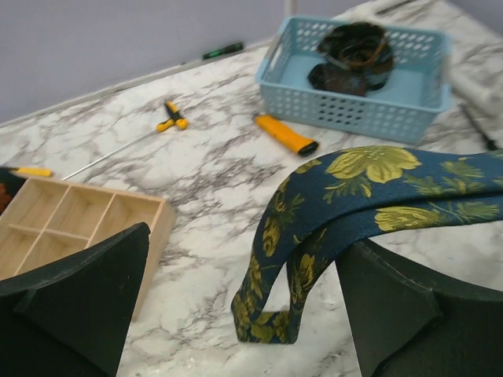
### Which lateral direction should the end effector move to get clear of the pale blue perforated plastic basket near (397, 113)?
Left

### In image coordinates, must the pale blue perforated plastic basket near (397, 113) move up or down to reach the wooden compartment box near (55, 219)?
Down

### To reach the pale blue perforated plastic basket near (397, 113), which way would the wooden compartment box near (55, 219) need to slide across the image, right or left?
Right

### moving the gripper 0.3 m forward: do the fingertips end up short of the wooden compartment box near (55, 219)? (Y/N)
N

